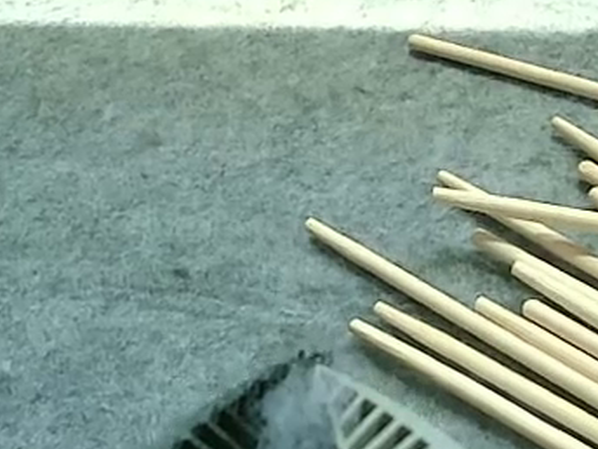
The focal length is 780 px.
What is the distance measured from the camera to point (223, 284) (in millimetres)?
247

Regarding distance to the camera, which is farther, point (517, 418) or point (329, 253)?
point (329, 253)

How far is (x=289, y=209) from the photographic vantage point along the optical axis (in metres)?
0.261

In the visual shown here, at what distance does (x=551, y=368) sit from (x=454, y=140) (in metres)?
0.092

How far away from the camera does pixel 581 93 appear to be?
0.262 meters

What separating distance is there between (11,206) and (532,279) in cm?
18.8

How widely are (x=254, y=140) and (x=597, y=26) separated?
13.0cm

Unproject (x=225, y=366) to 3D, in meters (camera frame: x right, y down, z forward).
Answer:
(-0.022, 0.041, 0.229)

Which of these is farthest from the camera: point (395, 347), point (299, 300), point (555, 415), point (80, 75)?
point (80, 75)

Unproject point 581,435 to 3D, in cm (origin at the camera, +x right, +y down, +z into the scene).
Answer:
(7.1, 5.3, 19.2)

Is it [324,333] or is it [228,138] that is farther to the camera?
[228,138]

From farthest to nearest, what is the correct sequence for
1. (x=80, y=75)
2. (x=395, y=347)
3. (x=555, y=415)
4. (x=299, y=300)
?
(x=80, y=75) > (x=299, y=300) > (x=395, y=347) > (x=555, y=415)

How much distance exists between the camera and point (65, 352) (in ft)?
0.806

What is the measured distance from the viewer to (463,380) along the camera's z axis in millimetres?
205

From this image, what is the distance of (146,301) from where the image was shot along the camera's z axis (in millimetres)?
250

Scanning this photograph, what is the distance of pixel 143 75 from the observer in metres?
0.324

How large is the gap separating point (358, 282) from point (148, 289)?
69 millimetres

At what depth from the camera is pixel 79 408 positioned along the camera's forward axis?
232mm

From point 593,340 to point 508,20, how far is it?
0.142 metres

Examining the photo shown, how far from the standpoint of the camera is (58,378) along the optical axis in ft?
0.788

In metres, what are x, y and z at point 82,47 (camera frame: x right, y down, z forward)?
(-0.093, -0.075, 0.345)

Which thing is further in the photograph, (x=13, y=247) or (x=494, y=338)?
(x=13, y=247)

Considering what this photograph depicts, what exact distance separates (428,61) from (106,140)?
4.92 inches
